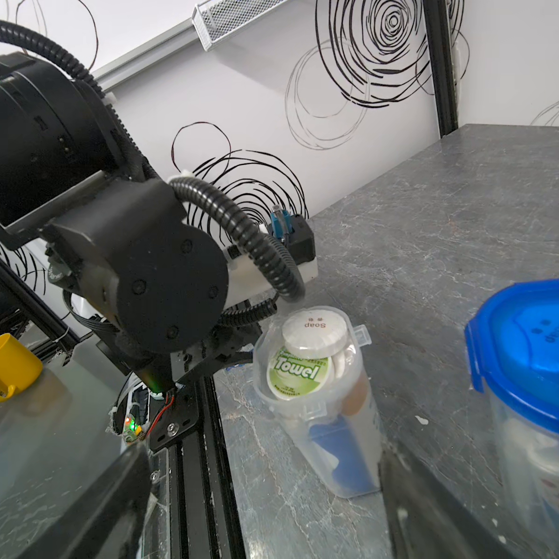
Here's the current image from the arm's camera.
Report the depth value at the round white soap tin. About 0.214 m.
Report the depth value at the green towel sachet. About 0.204 m.
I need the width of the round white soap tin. About 0.046 m.
